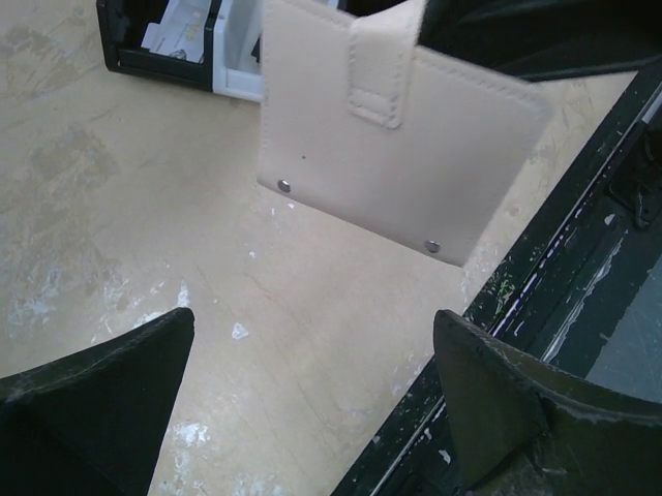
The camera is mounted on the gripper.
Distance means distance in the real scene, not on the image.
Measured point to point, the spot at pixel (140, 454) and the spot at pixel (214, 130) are forty-three centimetres apart.
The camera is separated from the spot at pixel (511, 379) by nine centimetres.
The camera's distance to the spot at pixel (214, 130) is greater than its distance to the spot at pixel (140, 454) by thirty-seven centimetres.
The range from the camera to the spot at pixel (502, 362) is nine centimetres.
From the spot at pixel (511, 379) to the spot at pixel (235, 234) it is forty centimetres.
